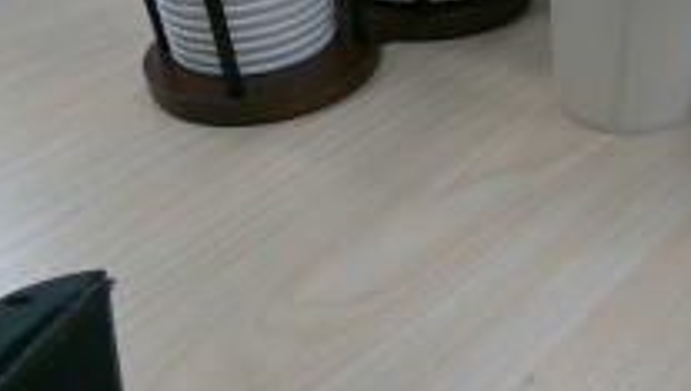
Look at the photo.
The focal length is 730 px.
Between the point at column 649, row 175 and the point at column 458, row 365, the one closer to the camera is the point at column 458, row 365.
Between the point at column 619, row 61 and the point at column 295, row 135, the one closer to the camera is the point at column 619, row 61.
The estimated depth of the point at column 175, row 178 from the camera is 11.0in.
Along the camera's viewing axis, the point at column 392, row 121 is 11.5in out.
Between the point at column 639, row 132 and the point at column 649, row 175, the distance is 1.1in.
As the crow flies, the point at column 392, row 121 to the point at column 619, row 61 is 3.6in.
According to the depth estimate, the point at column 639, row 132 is 10.5in from the camera.
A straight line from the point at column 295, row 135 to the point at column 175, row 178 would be 1.9in long.
